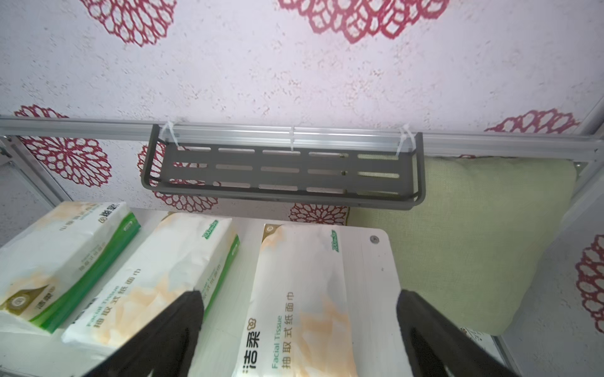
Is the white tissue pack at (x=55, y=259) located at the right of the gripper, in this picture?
no
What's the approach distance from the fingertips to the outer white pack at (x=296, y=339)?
The outer white pack at (x=296, y=339) is 28 mm ahead.
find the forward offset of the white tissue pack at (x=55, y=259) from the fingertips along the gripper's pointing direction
97 mm forward.
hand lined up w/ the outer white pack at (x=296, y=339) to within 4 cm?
no
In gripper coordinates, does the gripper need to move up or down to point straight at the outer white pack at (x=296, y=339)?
For pointing at the outer white pack at (x=296, y=339), the required vertical shift in the tool frame is down.
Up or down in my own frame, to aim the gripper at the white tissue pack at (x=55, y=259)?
To aim directly at the white tissue pack at (x=55, y=259), the end effector must shift, in its own frame, down.
